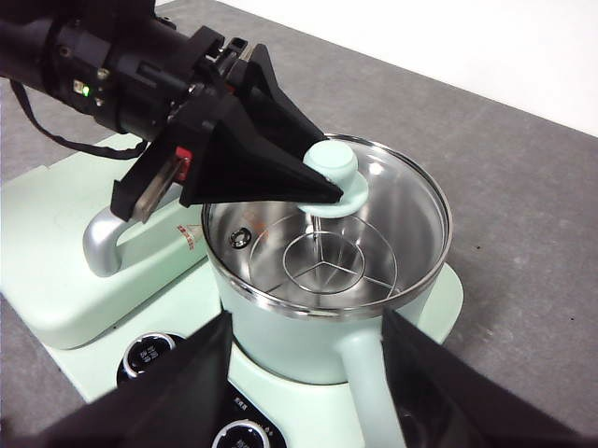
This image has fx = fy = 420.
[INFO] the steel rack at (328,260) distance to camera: 0.29 metres
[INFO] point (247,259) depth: 0.30 metres
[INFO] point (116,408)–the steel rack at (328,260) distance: 0.23 metres
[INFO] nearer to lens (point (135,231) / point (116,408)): point (116,408)
